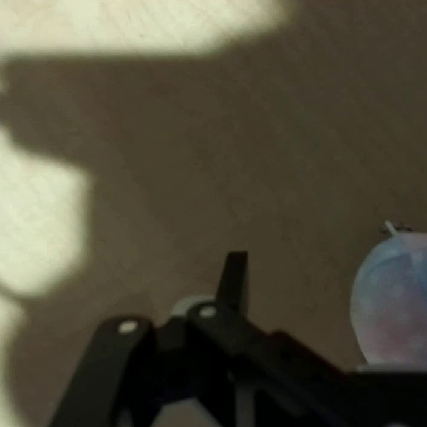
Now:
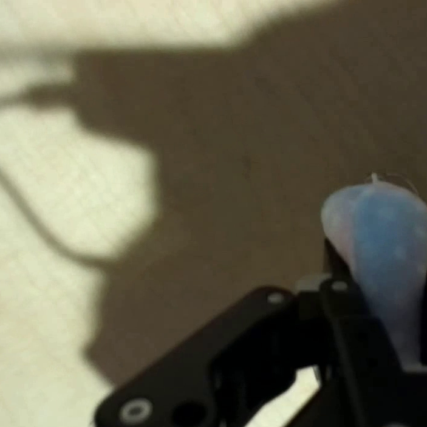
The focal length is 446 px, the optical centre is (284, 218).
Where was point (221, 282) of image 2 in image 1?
hidden
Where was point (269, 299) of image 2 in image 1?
on the gripper
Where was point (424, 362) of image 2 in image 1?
on the gripper
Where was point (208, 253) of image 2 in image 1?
hidden
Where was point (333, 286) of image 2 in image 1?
on the gripper
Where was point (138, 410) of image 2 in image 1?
on the gripper
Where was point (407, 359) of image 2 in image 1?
on the gripper
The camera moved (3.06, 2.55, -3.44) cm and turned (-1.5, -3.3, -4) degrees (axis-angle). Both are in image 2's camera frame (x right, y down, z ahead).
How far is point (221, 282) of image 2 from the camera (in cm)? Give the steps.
Match in image 1: hidden, so can't triangulate
Depth by eye ≈ 23.7 cm
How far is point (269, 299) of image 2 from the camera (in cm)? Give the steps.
Match in image 1: it moves with the camera, so can't triangulate
Depth by eye ≈ 11.8 cm
